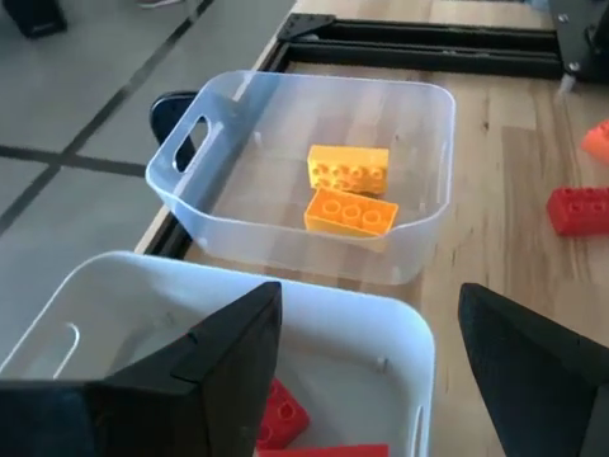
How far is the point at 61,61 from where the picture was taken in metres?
2.363

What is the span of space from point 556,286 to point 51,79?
2.613 m

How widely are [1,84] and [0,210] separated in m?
0.990

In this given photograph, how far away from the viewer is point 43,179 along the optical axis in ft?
5.776

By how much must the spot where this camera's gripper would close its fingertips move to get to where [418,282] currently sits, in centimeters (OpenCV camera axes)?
(6.1, 1.8, 17.7)

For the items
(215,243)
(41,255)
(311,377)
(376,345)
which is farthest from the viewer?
(41,255)

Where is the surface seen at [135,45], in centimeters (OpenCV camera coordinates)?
(-95.0, -103.6, 240.8)

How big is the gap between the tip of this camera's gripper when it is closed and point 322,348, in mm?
152

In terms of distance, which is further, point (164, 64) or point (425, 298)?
point (164, 64)

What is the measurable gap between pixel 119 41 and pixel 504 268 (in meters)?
2.706

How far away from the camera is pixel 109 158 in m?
1.795

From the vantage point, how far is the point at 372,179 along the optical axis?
0.323 m

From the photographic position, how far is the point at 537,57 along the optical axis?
413 millimetres

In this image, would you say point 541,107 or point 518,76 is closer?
point 541,107

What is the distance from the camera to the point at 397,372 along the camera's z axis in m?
0.236

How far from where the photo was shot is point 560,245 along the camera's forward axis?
0.943 ft

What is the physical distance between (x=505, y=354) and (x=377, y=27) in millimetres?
484

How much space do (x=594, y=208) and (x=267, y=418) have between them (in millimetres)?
266

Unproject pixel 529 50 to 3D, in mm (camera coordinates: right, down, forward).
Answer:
(251, -199, 436)

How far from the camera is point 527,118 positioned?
1.246 ft

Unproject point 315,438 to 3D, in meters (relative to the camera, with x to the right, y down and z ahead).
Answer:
(0.006, 0.117, 0.227)

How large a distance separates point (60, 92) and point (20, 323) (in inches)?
52.66

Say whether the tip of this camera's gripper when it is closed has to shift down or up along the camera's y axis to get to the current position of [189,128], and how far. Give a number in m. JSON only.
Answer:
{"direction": "up", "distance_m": 0.094}

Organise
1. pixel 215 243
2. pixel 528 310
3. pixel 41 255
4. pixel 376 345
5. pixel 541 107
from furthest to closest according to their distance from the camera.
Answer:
pixel 41 255, pixel 541 107, pixel 215 243, pixel 376 345, pixel 528 310

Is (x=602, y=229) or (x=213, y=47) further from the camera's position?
(x=213, y=47)

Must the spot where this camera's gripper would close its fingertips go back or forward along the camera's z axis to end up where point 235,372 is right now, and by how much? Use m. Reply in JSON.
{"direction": "back", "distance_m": 0.038}

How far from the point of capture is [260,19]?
7.999ft
